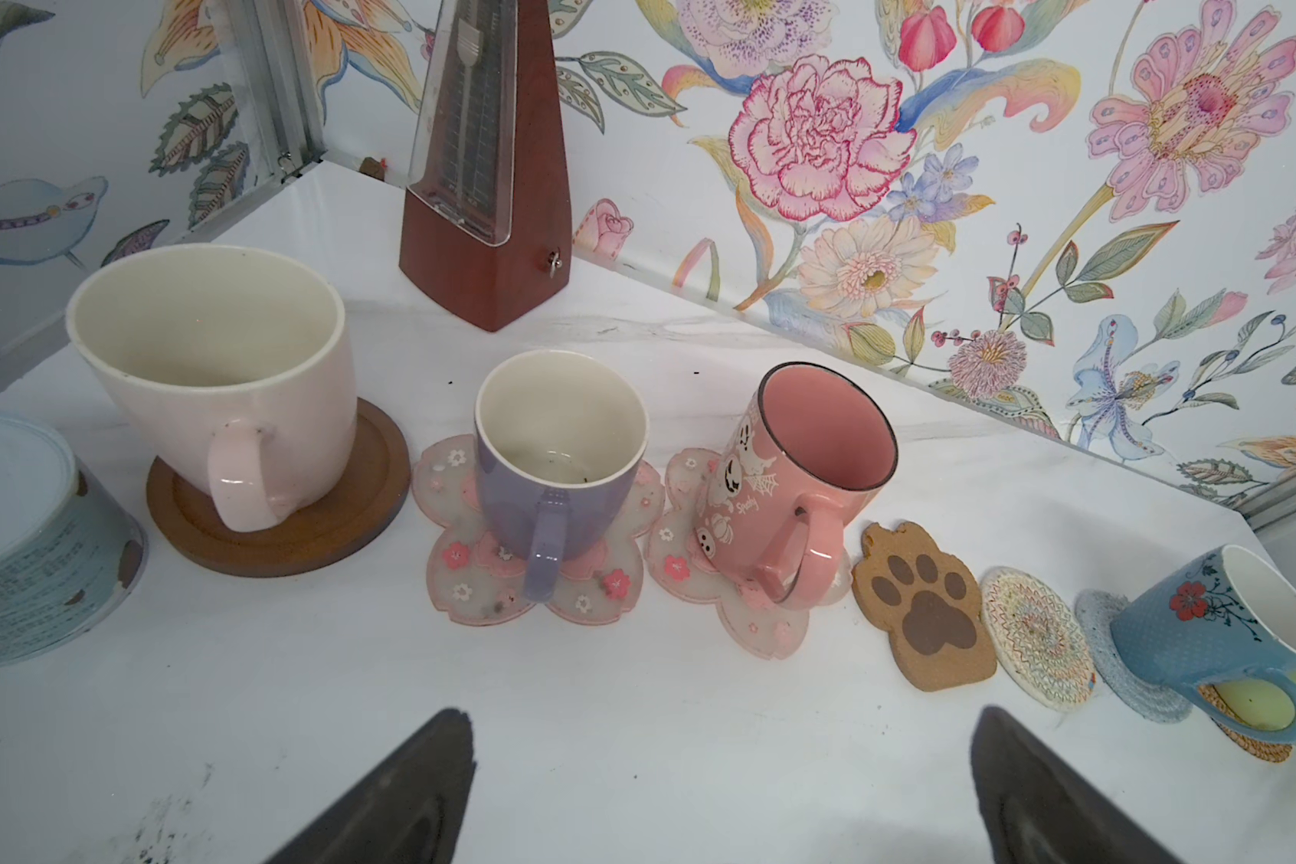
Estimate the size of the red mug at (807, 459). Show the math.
Real size ≈ 13.4 cm
Opposite edges: (742, 581), (851, 380)
Size in the image = √((851 - 742)² + (581 - 380)²) = 229 px
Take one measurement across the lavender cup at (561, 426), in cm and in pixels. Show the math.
Real size ≈ 11.4 cm
Opposite edges: (561, 351), (561, 561)
Size in the image = 561 - 351 = 210 px
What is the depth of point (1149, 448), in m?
0.680
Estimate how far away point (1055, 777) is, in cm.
7.4
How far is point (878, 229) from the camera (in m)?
0.509
